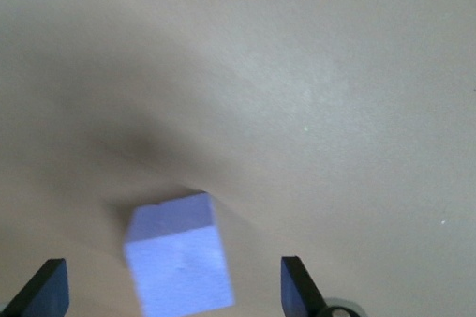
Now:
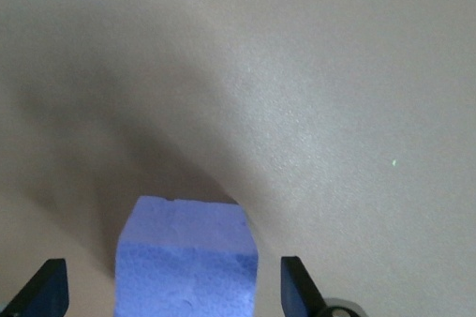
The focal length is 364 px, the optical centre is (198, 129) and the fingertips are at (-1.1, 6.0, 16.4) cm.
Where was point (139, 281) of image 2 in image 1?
[144, 265]
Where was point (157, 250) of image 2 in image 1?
[150, 242]
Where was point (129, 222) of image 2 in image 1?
[130, 229]
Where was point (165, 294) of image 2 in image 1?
[163, 268]
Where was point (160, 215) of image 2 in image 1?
[151, 217]
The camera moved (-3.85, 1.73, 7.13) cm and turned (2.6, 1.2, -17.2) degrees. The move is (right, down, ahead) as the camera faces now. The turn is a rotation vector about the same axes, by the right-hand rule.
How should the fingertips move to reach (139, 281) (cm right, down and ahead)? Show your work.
In image 1: (144, 265)
Lens distortion: small
With the camera's turn undone = (144, 265) rotated by (-2.6, -1.2, 17.2) degrees = (94, 261)
Parallax in x = 94 - 139 = -45 px
Pixels from centre = 94 - 198 = -104 px
Depth = (focal length * move right - pixels from centre * move ahead) / parallax = (364 * (-3.85) - (-104) * 7.13) / (-45) = (-1401.4 - (-741.52)) / (-45) = -659.88 / (-45) = 14.7 cm
Right of the camera = (x - centre x) * depth / focal length = (139 - 198) * 14.7 / 364 = -2.4 cm
Down from the camera = (y - centre y) * depth / focal length = (281 - 129) * 14.7 / 364 = 6.1 cm
From the fingertips = (right, down, depth) - fingertips = (-2.4, 6.1, 14.7) - (-1.1, 6.0, 16.4) = (-1.3, 0.1, -1.7) cm
Would the fingertips close on that exact spot? yes
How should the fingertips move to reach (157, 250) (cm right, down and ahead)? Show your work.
In image 1: (150, 242)
Lens distortion: small
With the camera's turn undone = (150, 242) rotated by (-2.6, -1.2, 17.2) degrees = (107, 240)
Parallax in x = 107 - 157 = -50 px
Pixels from centre = 107 - 198 = -91 px
Depth = (focal length * move right - pixels from centre * move ahead) / parallax = (364 * (-3.85) - (-91) * 7.13) / (-50) = (-1401.4 - (-648.83)) / (-50) = -752.57 / (-50) = 15.1 cm
Right of the camera = (x - centre x) * depth / focal length = (157 - 198) * 15.1 / 364 = -1.7 cm
Down from the camera = (y - centre y) * depth / focal length = (250 - 129) * 15.1 / 364 = 5.0 cm
From the fingertips = (right, down, depth) - fingertips = (-1.7, 5.0, 15.1) - (-1.1, 6.0, 16.4) = (-0.6, -1.0, -1.3) cm
Would the fingertips close on that exact spot? maybe
